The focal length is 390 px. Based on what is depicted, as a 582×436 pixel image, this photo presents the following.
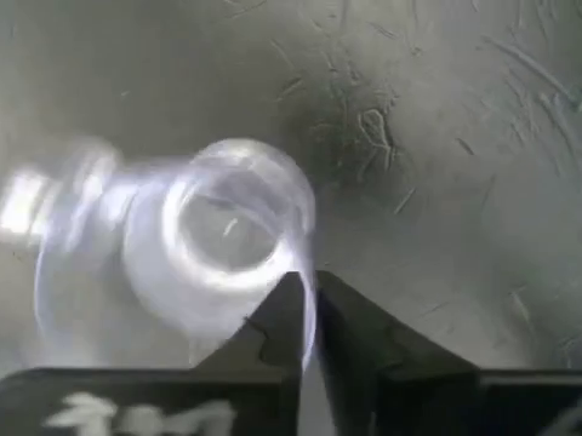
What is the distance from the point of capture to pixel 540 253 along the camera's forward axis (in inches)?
6.63

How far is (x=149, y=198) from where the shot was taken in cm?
17.9

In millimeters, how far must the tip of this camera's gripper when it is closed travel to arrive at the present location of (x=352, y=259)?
72

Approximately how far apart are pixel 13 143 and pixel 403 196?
0.596ft

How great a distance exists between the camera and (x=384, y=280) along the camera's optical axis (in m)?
0.180

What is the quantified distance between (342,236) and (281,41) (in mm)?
85

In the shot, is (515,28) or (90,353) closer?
(515,28)

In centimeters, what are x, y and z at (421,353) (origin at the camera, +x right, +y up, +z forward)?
(2.0, -2.1, 6.3)

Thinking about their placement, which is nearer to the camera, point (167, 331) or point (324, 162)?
point (324, 162)

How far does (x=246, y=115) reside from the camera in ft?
0.540

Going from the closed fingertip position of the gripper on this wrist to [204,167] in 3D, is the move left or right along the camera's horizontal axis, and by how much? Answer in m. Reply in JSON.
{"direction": "left", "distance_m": 0.042}

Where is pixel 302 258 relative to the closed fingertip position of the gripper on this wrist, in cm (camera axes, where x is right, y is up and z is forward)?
(0.1, 0.1, 6.8)

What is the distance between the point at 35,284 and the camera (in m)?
0.203

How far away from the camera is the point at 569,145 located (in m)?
0.155

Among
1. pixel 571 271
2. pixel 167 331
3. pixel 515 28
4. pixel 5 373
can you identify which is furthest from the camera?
pixel 5 373

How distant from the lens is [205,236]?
17.7 centimetres

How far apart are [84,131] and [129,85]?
0.031 metres

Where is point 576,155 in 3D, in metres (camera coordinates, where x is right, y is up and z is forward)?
(0.109, 0.024, 0.156)

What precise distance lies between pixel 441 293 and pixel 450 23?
0.110 m

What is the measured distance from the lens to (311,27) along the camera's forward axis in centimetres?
15.2

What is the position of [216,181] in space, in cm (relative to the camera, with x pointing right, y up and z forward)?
(-3.3, 1.6, 17.1)

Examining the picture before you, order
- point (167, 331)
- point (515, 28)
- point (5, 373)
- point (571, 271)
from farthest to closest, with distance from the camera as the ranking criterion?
point (5, 373) → point (167, 331) → point (571, 271) → point (515, 28)

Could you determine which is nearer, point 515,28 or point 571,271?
point 515,28

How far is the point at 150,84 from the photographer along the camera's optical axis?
165 millimetres

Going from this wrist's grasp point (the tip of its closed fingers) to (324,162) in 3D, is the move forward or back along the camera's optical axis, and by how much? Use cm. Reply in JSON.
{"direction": "forward", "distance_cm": 5.7}

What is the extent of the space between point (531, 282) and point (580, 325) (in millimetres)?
29

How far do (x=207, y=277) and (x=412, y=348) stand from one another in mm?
132
